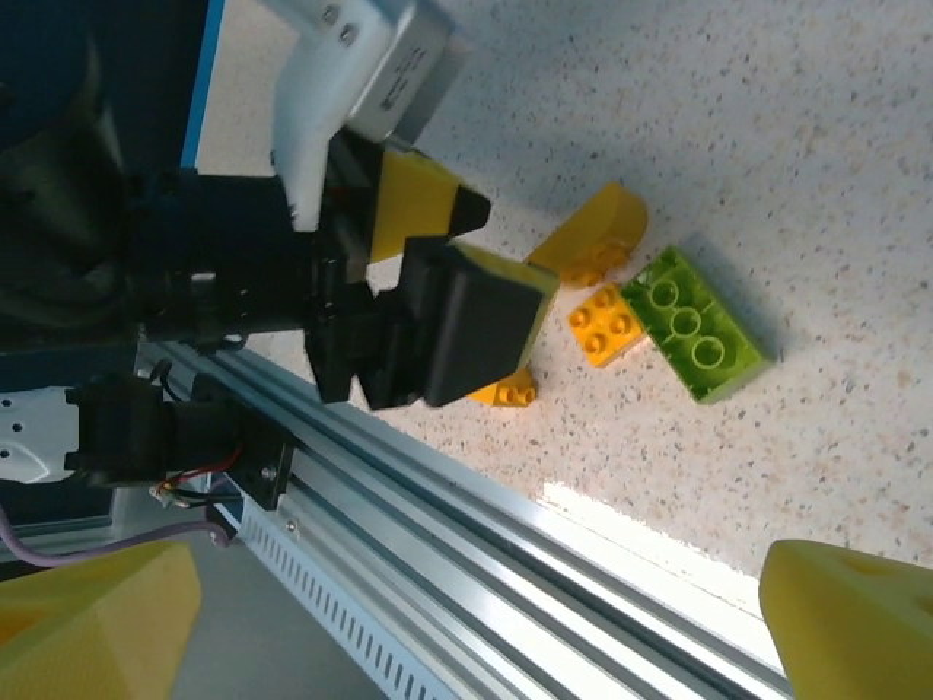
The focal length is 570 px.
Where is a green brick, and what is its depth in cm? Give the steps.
Location: (704, 343)
Opposite edges: (647, 267), (737, 387)
Span in the image = √((737 − 647)² + (387 − 267)²) = 150 px
Actual span ≈ 6.5 cm
Depth = focal length × actual span / span in the image = 570 × 6.5 / 150 = 24.7 cm
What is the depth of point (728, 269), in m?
0.251
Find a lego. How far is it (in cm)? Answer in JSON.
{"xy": [607, 328], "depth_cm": 27.8}
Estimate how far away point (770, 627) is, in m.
0.092
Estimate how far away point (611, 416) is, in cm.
28.4
